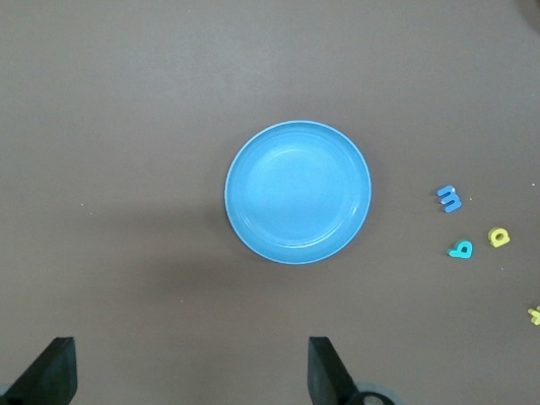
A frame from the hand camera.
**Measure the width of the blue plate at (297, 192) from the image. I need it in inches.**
7.8 inches.

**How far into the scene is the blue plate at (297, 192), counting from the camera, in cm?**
54.5 centimeters.

